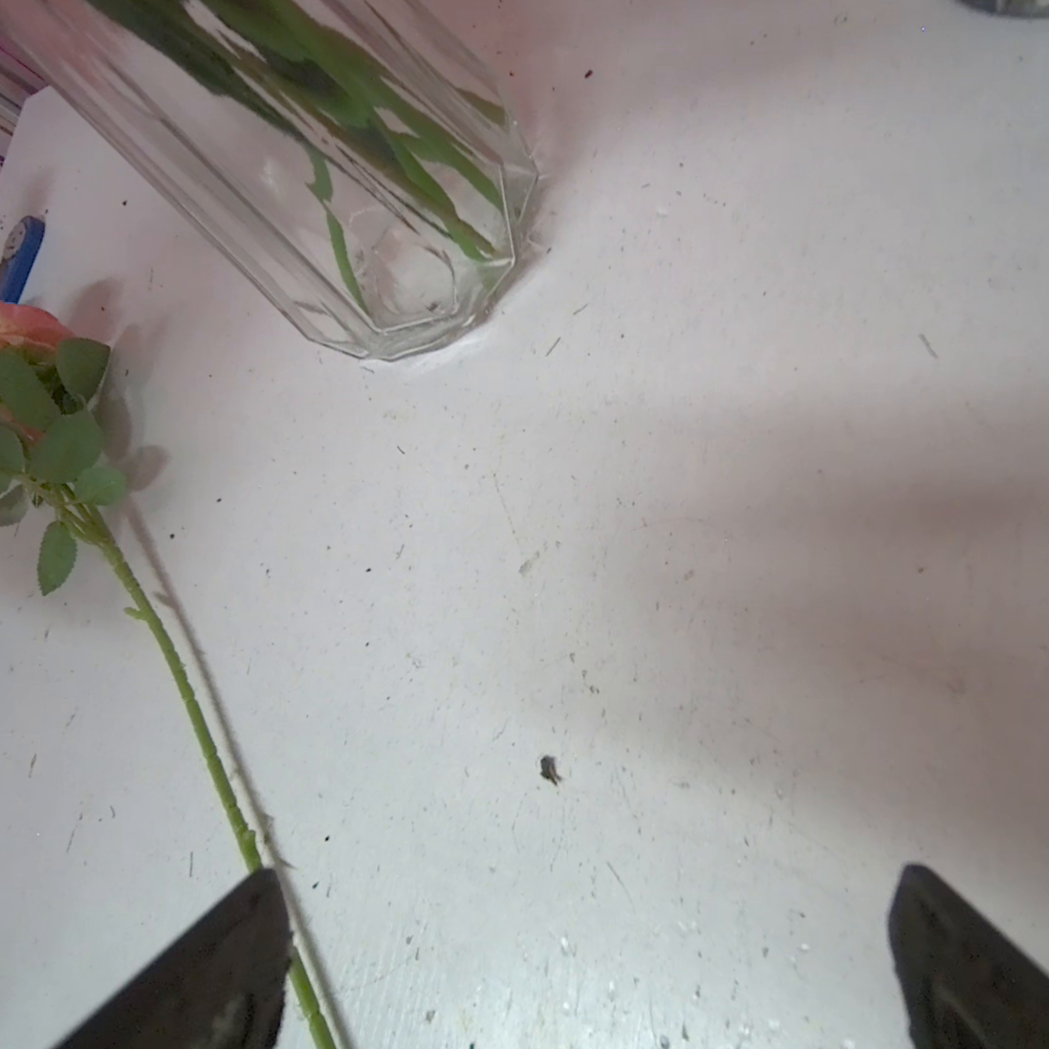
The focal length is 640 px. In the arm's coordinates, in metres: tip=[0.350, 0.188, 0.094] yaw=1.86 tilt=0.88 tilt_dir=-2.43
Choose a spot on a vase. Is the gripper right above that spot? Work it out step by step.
Vase: pixel (277, 89)
Spot straight below the gripper: (739, 843)
Offset right in the image ≈ -0.093 m
Offset up in the image ≈ 0.183 m
Image right, in the arm's axes = (cos(yaw), sin(yaw)) = (cos(1.86), sin(1.86)) = (-0.285, 0.958)
Image up, in the arm's axes = (-sin(yaw), cos(yaw)) = (-0.958, -0.285)
Move = offset right * image right + offset up * image up = -0.093 * (-0.285, 0.958) + 0.183 * (-0.958, -0.285) = (-0.149, -0.141) m
New position = tip + move = (0.350, 0.188) + (-0.149, -0.141) = (0.201, 0.047) m
Length of the move = sqrt((-0.149)^2 + (-0.141)^2) = 0.205 m
Lined up (within 0.02 m)? 0.205 >= 0.02, so no
